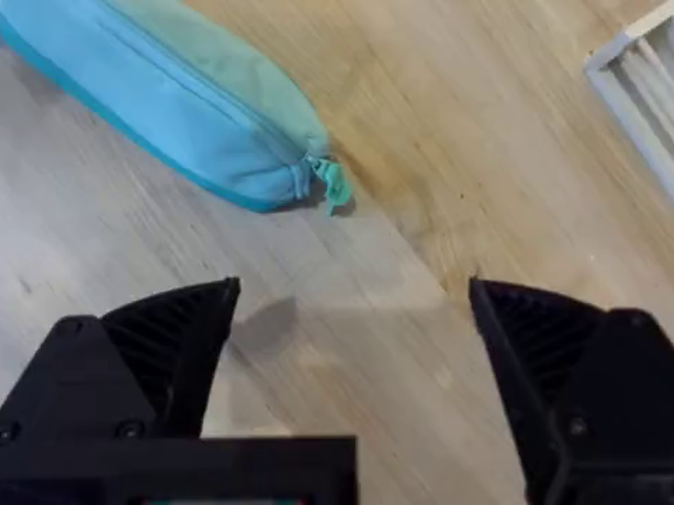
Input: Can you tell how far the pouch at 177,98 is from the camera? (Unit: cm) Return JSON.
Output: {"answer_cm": 26}
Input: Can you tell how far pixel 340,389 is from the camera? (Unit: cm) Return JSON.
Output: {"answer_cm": 34}
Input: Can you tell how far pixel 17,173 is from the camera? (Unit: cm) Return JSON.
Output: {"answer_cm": 34}
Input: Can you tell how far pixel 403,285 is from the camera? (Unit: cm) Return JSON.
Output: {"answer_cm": 35}
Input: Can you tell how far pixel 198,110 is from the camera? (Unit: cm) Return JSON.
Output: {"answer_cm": 26}
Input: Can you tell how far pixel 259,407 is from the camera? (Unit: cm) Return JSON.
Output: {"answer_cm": 33}
